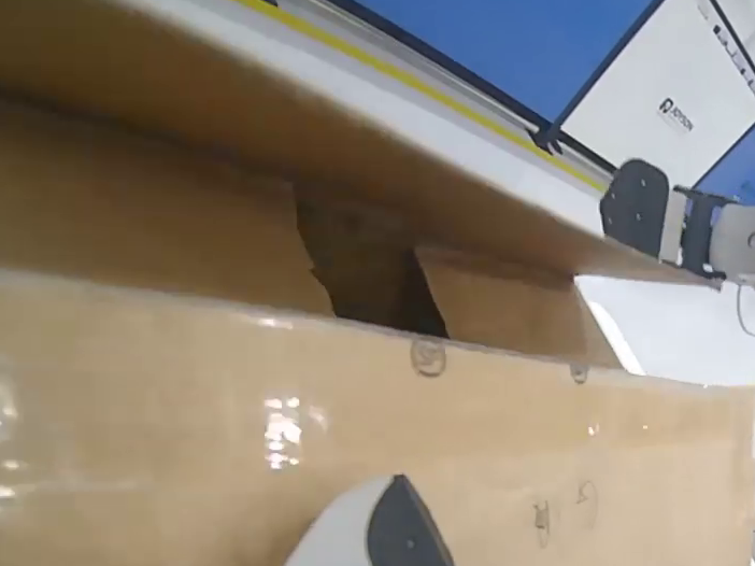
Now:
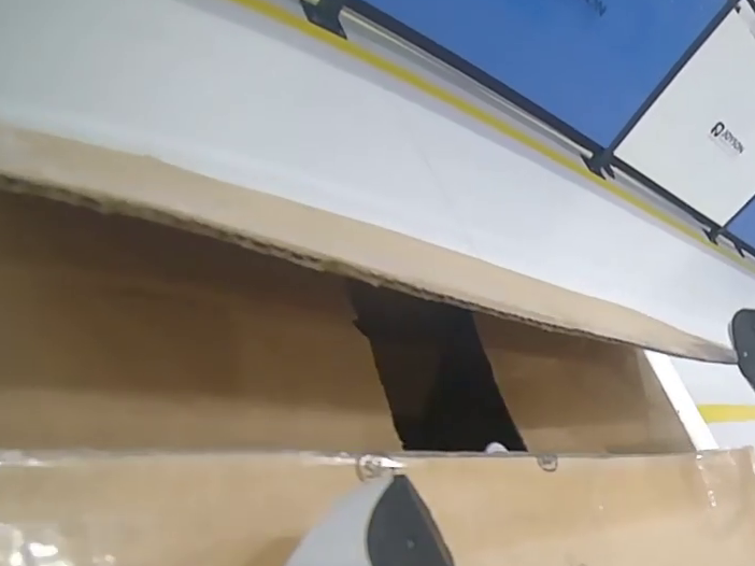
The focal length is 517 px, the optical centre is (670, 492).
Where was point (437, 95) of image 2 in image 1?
[374, 64]
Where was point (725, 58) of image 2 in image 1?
[673, 33]
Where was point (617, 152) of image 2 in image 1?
[564, 127]
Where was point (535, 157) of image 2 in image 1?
[479, 131]
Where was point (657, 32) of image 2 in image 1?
[603, 5]
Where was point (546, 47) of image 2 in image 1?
[489, 17]
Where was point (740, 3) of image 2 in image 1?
out of view
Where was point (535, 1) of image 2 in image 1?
out of view
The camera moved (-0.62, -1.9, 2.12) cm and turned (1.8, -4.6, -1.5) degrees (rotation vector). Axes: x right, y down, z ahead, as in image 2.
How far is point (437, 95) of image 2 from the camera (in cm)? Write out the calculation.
In image 1: (374, 64)
Lens distortion: too large to triangulate
Depth by eye ~ 191.8 cm
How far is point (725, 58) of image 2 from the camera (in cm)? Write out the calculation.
In image 1: (673, 33)
Lens distortion: too large to triangulate
Depth by eye ~ 249.8 cm
